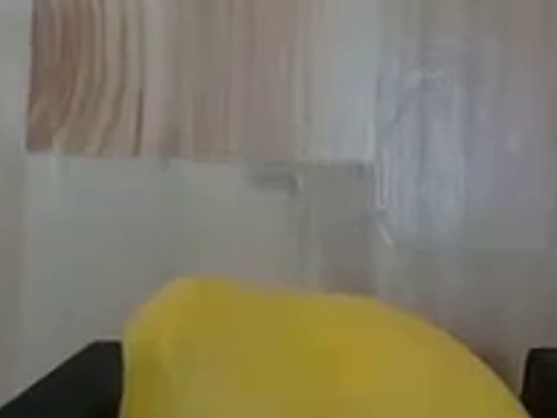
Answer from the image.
Of the spot at pixel <13, 239> and the spot at pixel <349, 349>, is the latter farther from the camera?
No

Distance, the spot at pixel <230, 312> to the spot at pixel <82, 314>? Roughly is fine.
3 cm

How far off is the spot at pixel <248, 384> from the spot at pixel <131, 329>? Roughly is fine.
2 cm

Which is closer: the spot at pixel <253, 373>, the spot at pixel <82, 314>?
The spot at pixel <253, 373>

What's the distance to the spot at pixel <131, 329> from the camera position? Roughly is fine.
10 cm

What is the distance between the camera and the spot at pixel <230, 312>? Roughly is fine.
10 cm

Length of the straight line joining the spot at pixel <253, 373> and the spot at pixel <349, 349>? Roughly is fine.
1 cm

